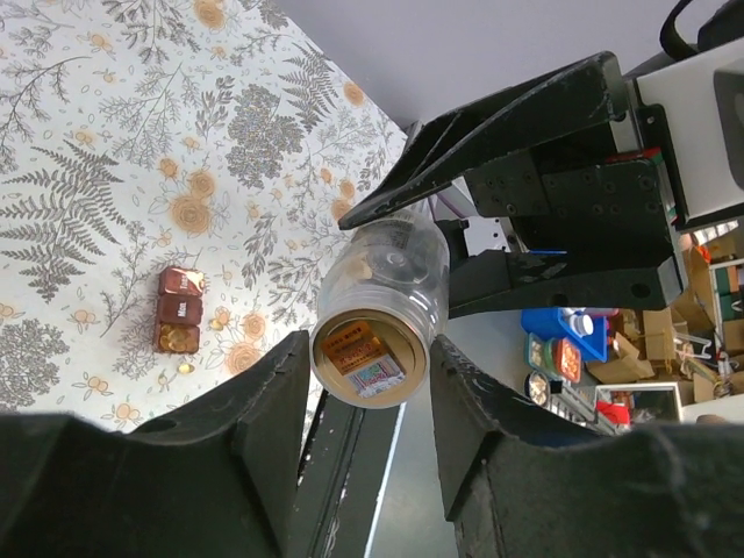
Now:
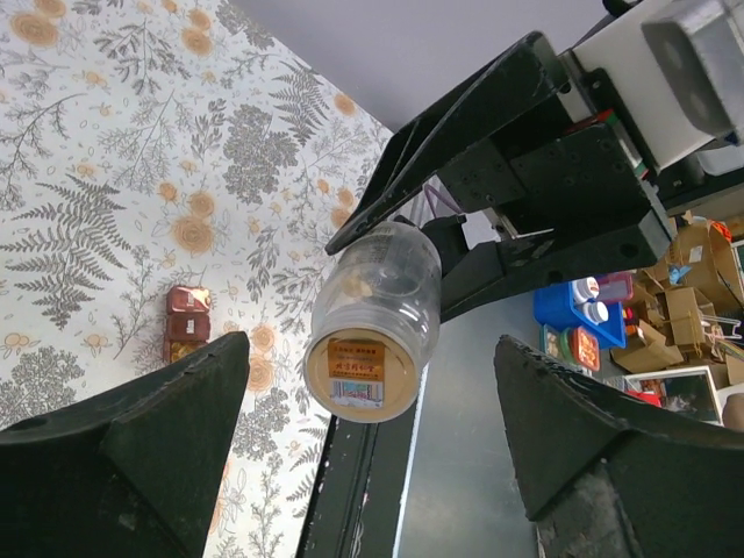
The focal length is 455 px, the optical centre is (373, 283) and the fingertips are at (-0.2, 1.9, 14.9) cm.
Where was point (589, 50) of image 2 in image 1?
[653, 84]
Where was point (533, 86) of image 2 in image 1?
[592, 107]
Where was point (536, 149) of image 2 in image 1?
[572, 170]
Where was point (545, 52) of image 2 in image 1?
[614, 76]
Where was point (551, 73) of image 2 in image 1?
[614, 99]
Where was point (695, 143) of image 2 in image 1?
[731, 200]
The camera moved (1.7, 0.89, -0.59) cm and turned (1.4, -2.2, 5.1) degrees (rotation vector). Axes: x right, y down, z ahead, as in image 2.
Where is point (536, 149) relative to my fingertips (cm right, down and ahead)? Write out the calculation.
Match in image 1: (572, 170)
Lens distortion: small
Without the rotation = (572, 170) rotated by (-1.4, 2.2, -5.1) degrees = (581, 162)
Disparity in x = 581 - 536 = 45 px
Pixels from centre = 581 - 373 = 208 px
Depth = (focal length · move right - pixels from centre · move ahead) / disparity = (455 · 1.7 - 208 · (-0.59)) / 45 = (773.5 - (-122.72)) / 45 = 896.22 / 45 = 19.9 cm
Right of the camera = (x - centre x) · depth / focal length = (536 - 373) · 19.9 / 455 = 7.1 cm
Down from the camera = (y - centre y) · depth / focal length = (149 - 283) · 19.9 / 455 = -5.9 cm
From the fingertips = (right, down, depth) - fingertips = (7.1, -5.9, 19.9) - (-0.2, 1.9, 14.9) = (7.3, -7.8, 5.0) cm
Is that point where the fingertips would close? no
